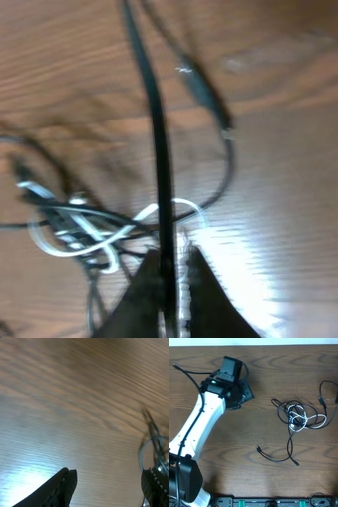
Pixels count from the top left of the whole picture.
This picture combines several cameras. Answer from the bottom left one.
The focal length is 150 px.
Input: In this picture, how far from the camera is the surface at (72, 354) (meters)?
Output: around 0.227 meters
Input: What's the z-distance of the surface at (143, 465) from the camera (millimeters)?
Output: around 284 millimeters
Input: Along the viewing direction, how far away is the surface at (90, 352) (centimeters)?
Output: around 23.1 centimeters
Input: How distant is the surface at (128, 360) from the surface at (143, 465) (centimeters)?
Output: around 19.6 centimeters
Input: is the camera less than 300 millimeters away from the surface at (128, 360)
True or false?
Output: true
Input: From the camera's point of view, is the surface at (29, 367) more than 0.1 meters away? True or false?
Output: true
